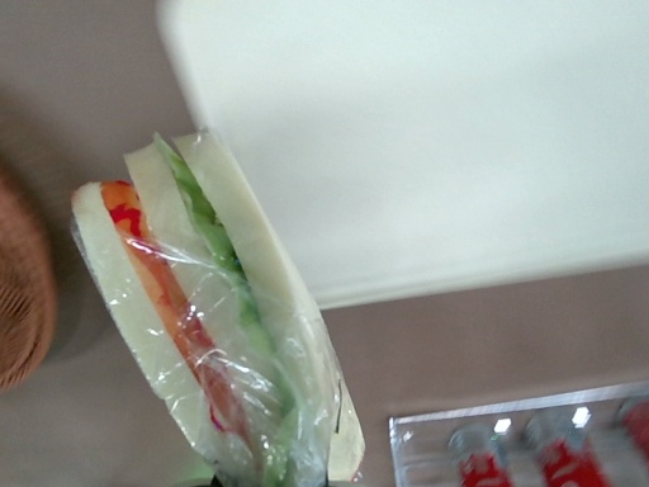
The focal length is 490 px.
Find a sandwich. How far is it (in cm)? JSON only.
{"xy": [205, 306], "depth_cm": 11.7}
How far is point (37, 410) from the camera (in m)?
0.559
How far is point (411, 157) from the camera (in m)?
0.370
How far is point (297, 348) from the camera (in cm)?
11.9
